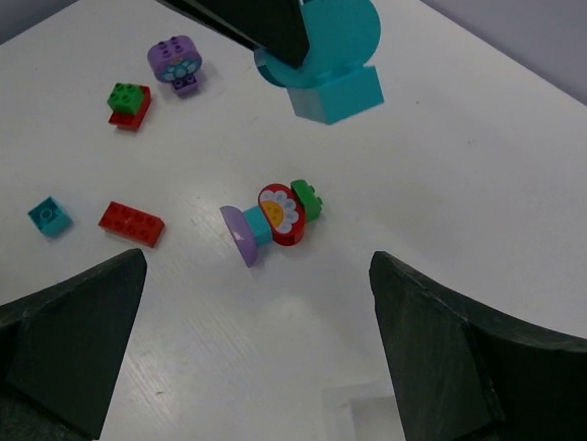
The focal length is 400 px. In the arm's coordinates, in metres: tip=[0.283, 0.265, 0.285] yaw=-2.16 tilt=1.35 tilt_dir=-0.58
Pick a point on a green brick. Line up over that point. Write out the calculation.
Green brick: at (125, 100)
Spot straight below the gripper: (284, 352)
Offset right in the image ≈ -0.187 m
Offset up in the image ≈ 0.283 m
Image right, in the arm's axes = (cos(yaw), sin(yaw)) = (cos(-2.16), sin(-2.16)) = (-0.556, -0.831)
Image up, in the arm's axes = (-sin(yaw), cos(yaw)) = (0.831, -0.556)
Move = offset right × image right + offset up × image up = -0.187 × (-0.556, -0.831) + 0.283 × (0.831, -0.556) = (0.339, -0.002) m
New position = tip + move = (0.283, 0.265) + (0.339, -0.002) = (0.622, 0.263) m
Distance to move = √(0.339² + (-0.002)²) = 0.339 m
Lined up before moving (within 0.02 m)? 0.339 ≥ 0.02, so no
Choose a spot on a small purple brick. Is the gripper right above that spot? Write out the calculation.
Small purple brick: at (173, 56)
Spot straight below the gripper: (284, 352)
Offset right in the image ≈ -0.128 m
Offset up in the image ≈ 0.330 m
Image right, in the arm's axes = (cos(yaw), sin(yaw)) = (cos(-2.16), sin(-2.16)) = (-0.556, -0.831)
Image up, in the arm's axes = (-sin(yaw), cos(yaw)) = (0.831, -0.556)
Move = offset right × image right + offset up × image up = -0.128 × (-0.556, -0.831) + 0.330 × (0.831, -0.556) = (0.345, -0.077) m
New position = tip + move = (0.283, 0.265) + (0.345, -0.077) = (0.628, 0.188) m
Distance to move = √(0.345² + (-0.077)²) = 0.353 m
Lined up (within 0.02 m)? 0.353 ≥ 0.02, so no
